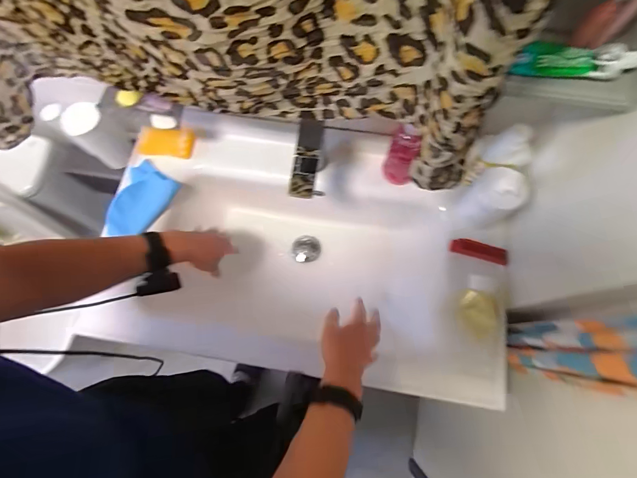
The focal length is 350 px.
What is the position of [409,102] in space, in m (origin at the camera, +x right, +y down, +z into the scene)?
(0.123, -0.184, 0.473)

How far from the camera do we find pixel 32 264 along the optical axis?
44.1cm

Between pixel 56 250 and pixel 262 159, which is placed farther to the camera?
pixel 262 159

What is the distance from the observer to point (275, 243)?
2.801ft

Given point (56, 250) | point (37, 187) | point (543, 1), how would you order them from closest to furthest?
1. point (543, 1)
2. point (56, 250)
3. point (37, 187)

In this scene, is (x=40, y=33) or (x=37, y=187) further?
(x=37, y=187)

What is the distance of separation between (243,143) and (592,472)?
3.308 ft

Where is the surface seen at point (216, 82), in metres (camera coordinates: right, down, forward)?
(-0.130, -0.199, 0.447)

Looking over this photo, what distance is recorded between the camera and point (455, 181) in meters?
0.493

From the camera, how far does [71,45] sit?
467mm

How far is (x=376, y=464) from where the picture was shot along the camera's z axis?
130.4cm

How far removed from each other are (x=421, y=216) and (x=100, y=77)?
0.624 meters

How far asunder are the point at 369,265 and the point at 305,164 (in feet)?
0.992

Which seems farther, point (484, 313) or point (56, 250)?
point (484, 313)

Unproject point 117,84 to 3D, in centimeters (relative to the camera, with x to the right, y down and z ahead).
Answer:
(-30.4, -23.3, 52.8)

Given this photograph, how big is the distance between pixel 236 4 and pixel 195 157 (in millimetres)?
483

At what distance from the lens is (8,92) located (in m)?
0.491

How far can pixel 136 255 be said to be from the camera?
524 millimetres

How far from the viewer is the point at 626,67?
40.1 cm

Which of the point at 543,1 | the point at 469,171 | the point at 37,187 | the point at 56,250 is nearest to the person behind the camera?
the point at 543,1

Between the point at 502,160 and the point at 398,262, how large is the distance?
28.9cm

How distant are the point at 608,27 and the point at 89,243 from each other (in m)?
0.710

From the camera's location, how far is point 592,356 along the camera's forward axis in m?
0.461
